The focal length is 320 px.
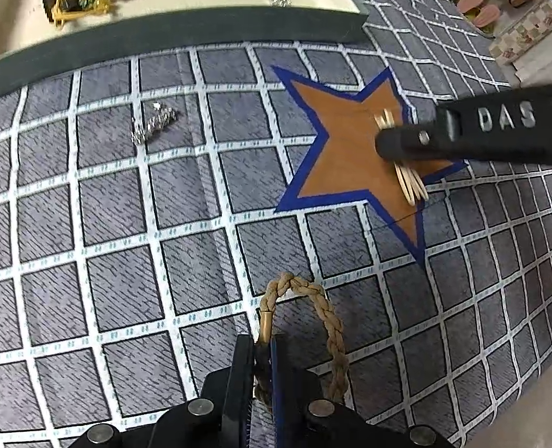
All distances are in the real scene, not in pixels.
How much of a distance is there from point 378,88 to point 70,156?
0.217 metres

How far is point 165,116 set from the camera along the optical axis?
17.2 cm

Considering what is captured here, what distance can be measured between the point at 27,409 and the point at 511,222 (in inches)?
14.70

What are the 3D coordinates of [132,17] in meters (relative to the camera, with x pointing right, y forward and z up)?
(-0.081, 0.150, 0.125)

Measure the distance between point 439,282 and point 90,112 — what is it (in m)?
0.241

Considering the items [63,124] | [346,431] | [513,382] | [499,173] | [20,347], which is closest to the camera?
[346,431]

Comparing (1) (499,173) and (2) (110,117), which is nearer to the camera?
(2) (110,117)

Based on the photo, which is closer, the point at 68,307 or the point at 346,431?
the point at 346,431

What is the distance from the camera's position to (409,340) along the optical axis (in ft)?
0.571

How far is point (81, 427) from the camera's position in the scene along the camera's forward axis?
0.371 feet

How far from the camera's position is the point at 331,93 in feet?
0.698

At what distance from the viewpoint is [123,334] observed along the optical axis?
13.5 centimetres

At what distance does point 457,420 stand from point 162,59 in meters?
0.313

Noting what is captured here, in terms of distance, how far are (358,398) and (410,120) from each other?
0.199 metres

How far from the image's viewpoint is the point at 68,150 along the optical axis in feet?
0.498

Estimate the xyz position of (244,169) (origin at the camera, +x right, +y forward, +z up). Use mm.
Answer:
(-17, 175, 30)

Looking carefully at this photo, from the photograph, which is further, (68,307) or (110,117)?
(110,117)

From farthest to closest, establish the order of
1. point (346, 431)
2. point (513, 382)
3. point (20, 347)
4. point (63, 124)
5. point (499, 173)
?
point (499, 173) > point (513, 382) > point (63, 124) > point (20, 347) > point (346, 431)

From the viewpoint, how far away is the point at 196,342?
143 mm

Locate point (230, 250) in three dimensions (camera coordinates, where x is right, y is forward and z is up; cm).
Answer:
(-2.3, 16.0, -1.3)

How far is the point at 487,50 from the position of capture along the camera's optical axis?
0.335 m

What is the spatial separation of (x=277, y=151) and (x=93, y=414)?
173 millimetres

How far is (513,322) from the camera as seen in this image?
0.679ft
